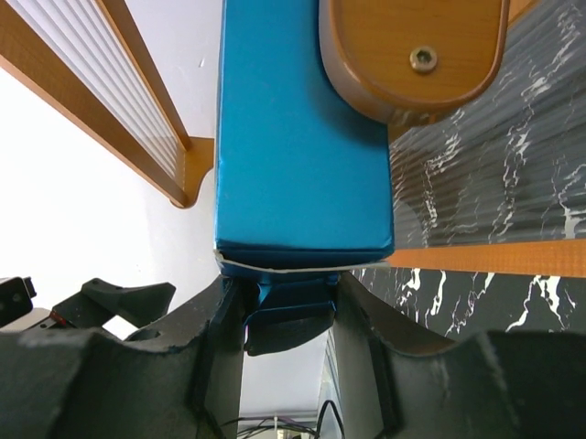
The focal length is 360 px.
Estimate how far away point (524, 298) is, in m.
0.248
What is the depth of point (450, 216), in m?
0.342
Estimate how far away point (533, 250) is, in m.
0.211
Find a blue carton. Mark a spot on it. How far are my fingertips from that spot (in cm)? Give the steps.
Where the fingertips would meet: at (292, 270), depth: about 14.9 cm
Blue carton: at (304, 197), depth: about 8.3 cm
Forward = object depth - fingertip depth = 8.3 - 14.9 = -6.6 cm
Right of the fingertips: about 0.4 cm
Down from the fingertips: about -2.5 cm
Straight-line distance = sqrt(forward^2 + right^2 + down^2) = sqrt((-6.6)^2 + 0.4^2 + (-2.5)^2) = 7.1 cm
